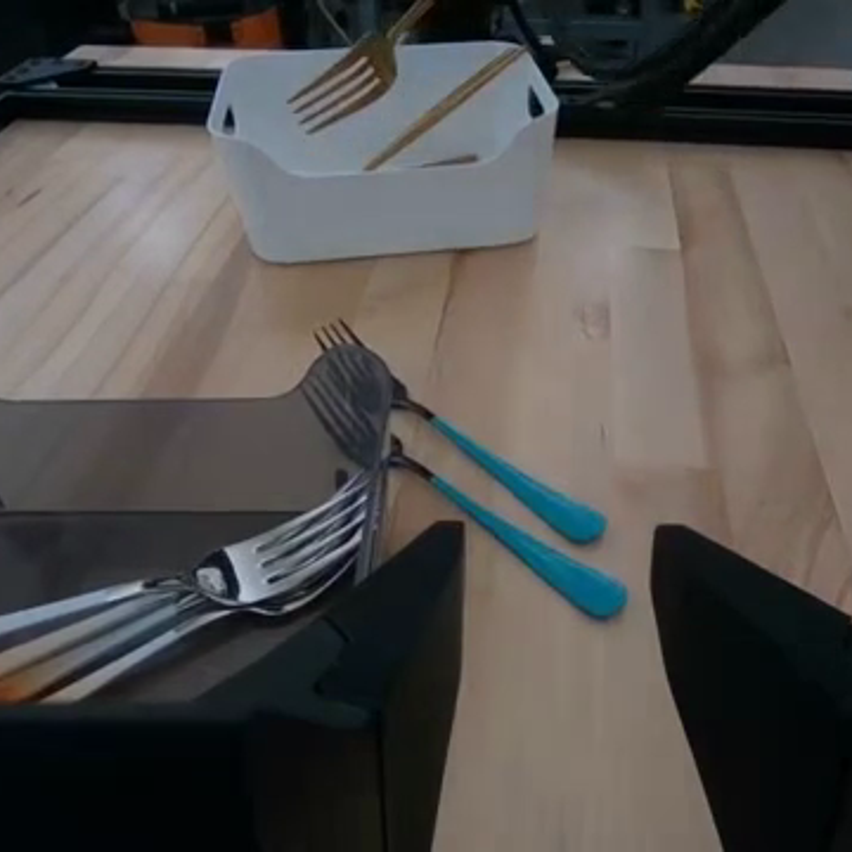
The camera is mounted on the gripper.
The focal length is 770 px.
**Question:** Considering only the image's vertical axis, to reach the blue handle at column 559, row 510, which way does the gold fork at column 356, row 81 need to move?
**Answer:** Down

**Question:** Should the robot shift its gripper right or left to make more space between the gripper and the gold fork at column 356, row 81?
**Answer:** Right

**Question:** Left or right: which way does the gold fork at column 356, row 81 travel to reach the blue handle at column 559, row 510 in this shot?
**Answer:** Right

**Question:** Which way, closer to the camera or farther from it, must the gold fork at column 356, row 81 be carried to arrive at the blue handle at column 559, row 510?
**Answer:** Closer

